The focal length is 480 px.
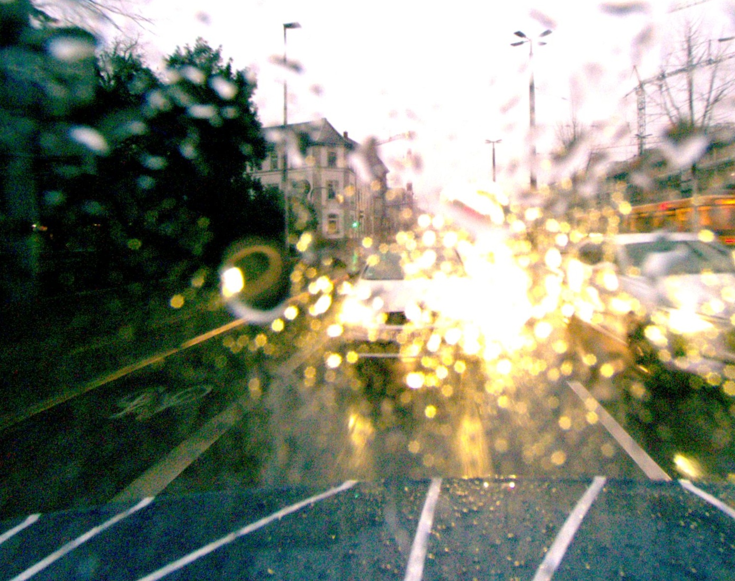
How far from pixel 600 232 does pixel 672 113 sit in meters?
29.0

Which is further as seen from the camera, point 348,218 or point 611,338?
point 348,218

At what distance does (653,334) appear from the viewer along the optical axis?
4.76 meters

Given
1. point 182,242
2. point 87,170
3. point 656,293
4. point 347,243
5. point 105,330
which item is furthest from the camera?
point 347,243

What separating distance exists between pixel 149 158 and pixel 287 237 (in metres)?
4.91

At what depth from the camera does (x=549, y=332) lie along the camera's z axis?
7.54 m

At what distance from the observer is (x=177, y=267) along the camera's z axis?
42.7 feet

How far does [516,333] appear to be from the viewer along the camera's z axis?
300 inches

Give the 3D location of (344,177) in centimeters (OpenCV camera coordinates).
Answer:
(-237, -1342, 5670)

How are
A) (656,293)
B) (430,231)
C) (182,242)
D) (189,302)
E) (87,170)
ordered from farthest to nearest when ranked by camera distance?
(430,231) → (182,242) → (189,302) → (87,170) → (656,293)

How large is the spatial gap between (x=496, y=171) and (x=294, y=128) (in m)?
26.8

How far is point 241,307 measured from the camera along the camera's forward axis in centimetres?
1206

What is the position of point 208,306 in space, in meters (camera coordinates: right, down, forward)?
(-3.10, 0.26, 10.41)

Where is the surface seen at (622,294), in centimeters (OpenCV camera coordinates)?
(300, 6, 530)

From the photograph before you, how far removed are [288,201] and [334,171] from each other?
124ft

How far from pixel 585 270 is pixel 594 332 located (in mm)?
840

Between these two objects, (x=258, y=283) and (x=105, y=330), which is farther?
(x=258, y=283)

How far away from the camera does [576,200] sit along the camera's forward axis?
63.9 ft

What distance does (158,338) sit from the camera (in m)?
8.72

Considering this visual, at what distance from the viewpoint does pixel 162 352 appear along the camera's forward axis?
7.71 m

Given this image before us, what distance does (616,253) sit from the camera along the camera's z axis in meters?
6.38

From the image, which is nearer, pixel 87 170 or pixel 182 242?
pixel 87 170

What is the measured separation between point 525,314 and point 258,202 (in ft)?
34.0
